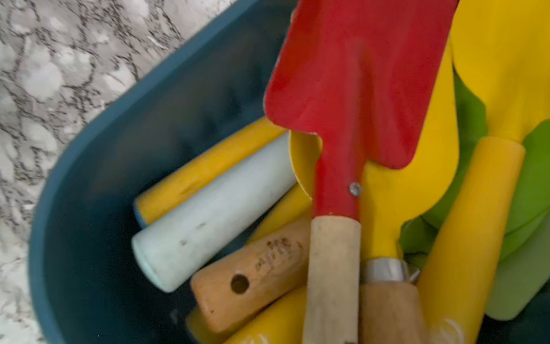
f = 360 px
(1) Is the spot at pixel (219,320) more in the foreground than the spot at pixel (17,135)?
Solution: yes
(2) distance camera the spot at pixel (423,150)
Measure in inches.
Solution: around 5.2 in
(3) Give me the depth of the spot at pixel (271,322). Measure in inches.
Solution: around 5.1 in
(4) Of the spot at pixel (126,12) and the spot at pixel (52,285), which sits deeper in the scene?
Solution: the spot at pixel (126,12)
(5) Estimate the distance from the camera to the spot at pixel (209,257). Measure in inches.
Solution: around 5.4 in
